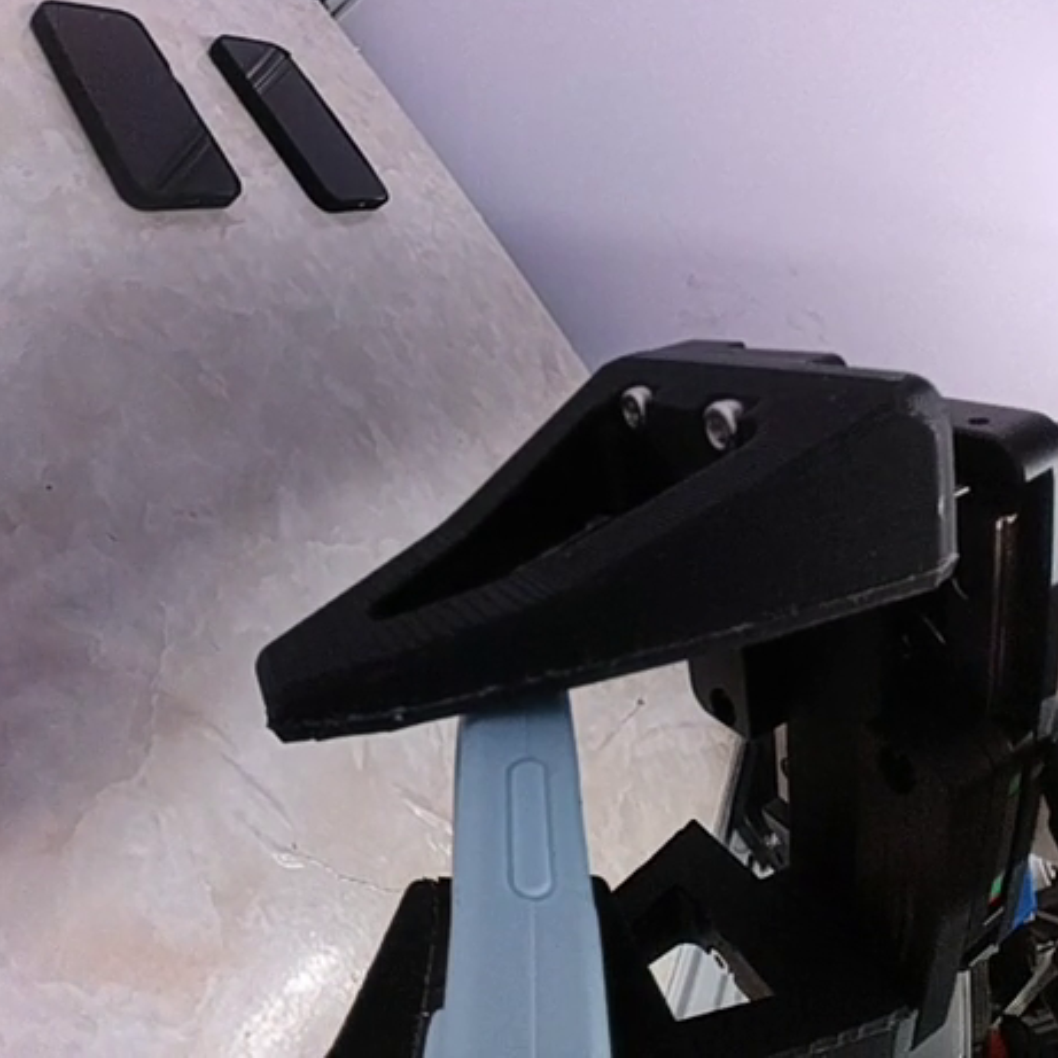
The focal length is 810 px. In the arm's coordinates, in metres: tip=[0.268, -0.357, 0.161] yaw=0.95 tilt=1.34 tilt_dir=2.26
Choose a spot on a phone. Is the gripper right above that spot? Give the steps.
Phone: pixel (161, 157)
Going straight down, the gripper lands at: (73, 981)
Error right in the picture ≈ -0.086 m (measured parallel to the ground, though from here the point appears right of the landing spot)
Error up in the picture ≈ 0.334 m
Picture right, in the arm's axes = (cos(yaw), sin(yaw)) = (cos(0.95), sin(0.95)) = (0.582, 0.813)
Picture up, in the arm's axes = (-sin(yaw), cos(yaw)) = (-0.813, 0.582)
Move = error right × picture right + error up × picture up = -0.086 × (0.582, 0.813) + 0.334 × (-0.813, 0.582) = (-0.322, 0.124) m
New position = tip + move = (0.268, -0.357) + (-0.322, 0.124) = (-0.054, -0.233) m
Distance to move = √((-0.322)² + 0.124²) = 0.345 m
Lined up (within 0.02 m)? 0.345 ≥ 0.02, so no
